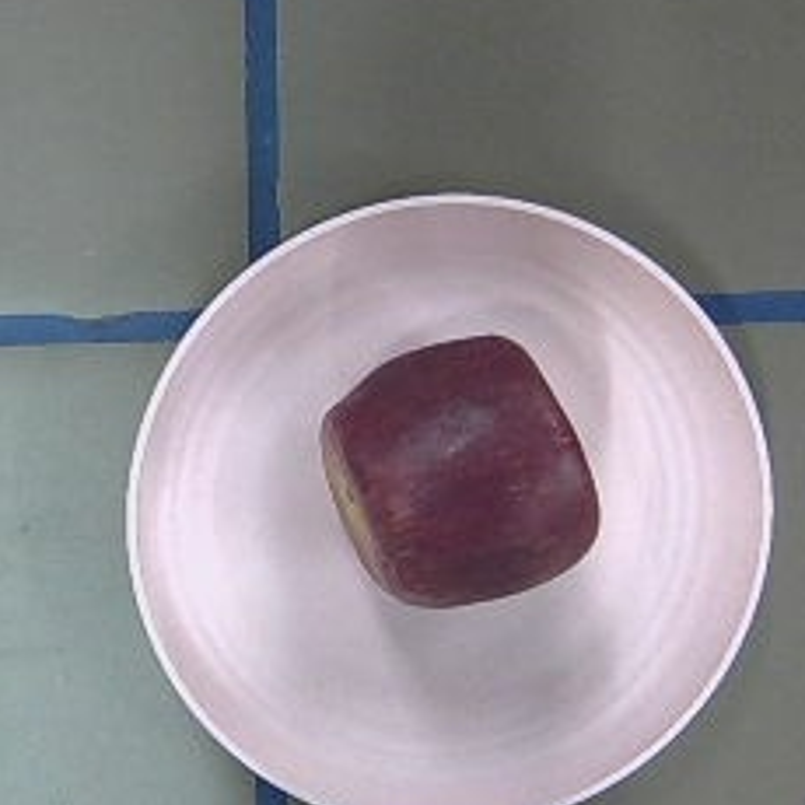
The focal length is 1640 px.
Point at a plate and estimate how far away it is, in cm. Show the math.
Position in the image: (439, 712)
Endpoints: (127, 512), (771, 512)
Apparent span = 771 - 127 = 644 px
Actual span: about 19.6 cm
Distance from the camera = focal length * actual span / apparent span = 1640 * 19.6 / 644 = 49.9 cm
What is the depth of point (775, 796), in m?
0.54
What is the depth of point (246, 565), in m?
0.52
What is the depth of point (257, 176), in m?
0.51
